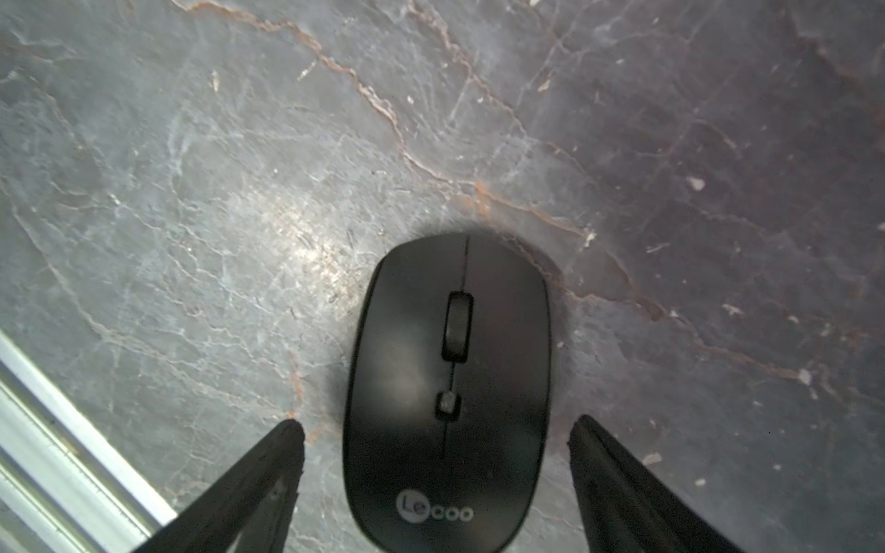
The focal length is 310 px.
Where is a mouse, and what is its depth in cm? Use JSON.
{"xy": [447, 411], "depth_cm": 8.3}
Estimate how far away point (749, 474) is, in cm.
10.8
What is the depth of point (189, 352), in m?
0.113
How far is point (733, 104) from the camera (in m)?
0.091
